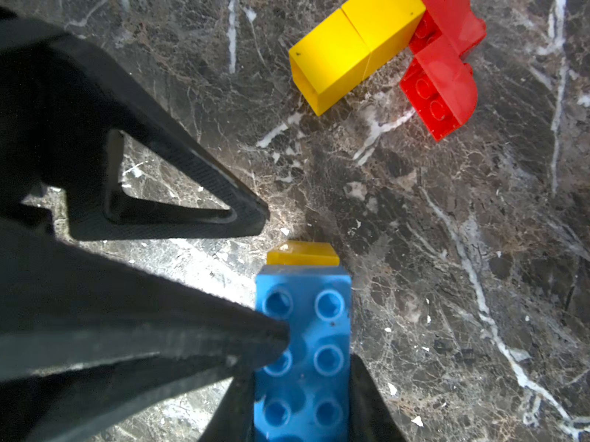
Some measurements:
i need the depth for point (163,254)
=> 19.3 centimetres.
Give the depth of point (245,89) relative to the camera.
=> 18.7 centimetres.
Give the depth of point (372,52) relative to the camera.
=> 15.1 centimetres.
